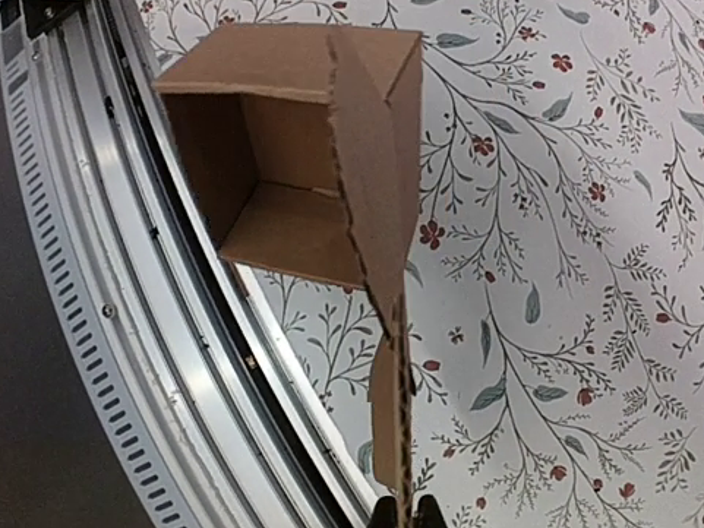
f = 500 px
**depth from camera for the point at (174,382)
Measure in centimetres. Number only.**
34.5

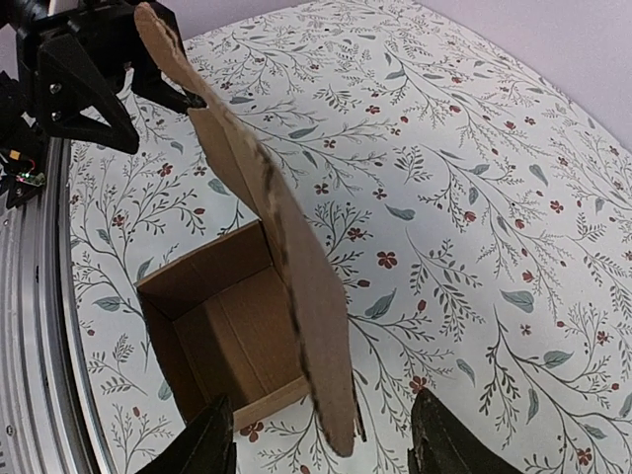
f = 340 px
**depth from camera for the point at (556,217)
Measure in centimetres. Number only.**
28.6

